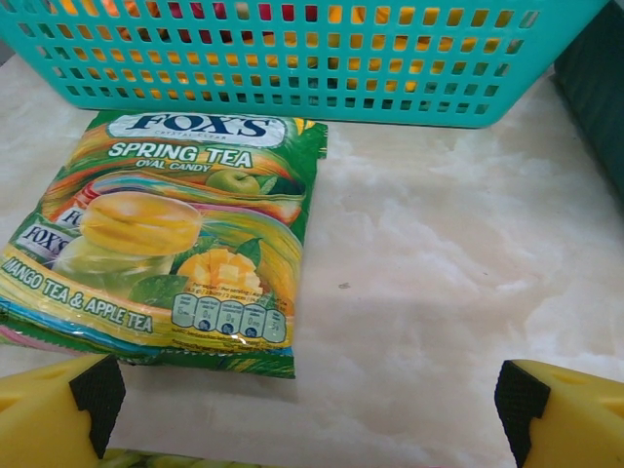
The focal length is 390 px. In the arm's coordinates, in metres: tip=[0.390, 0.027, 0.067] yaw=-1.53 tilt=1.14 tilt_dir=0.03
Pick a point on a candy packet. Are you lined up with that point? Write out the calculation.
Candy packet: at (175, 243)
Going straight down, the gripper lands at: (305, 430)
Gap right in the picture: about -0.053 m
Gap up in the picture: about 0.062 m
Picture right, in the arm's axes = (cos(yaw), sin(yaw)) = (cos(-1.53), sin(-1.53)) = (0.041, -0.999)
Picture up, in the arm's axes = (-sin(yaw), cos(yaw)) = (0.999, 0.041)
Move = gap right * picture right + gap up * picture up = -0.053 * (0.041, -0.999) + 0.062 * (0.999, 0.041) = (0.060, 0.055) m
Target = tip + move = (0.390, 0.027) + (0.060, 0.055) = (0.450, 0.082) m
Length of the move = sqrt(0.060^2 + 0.055^2) = 0.081 m
Lined up (within 0.02 m)? 0.081 >= 0.02, so no
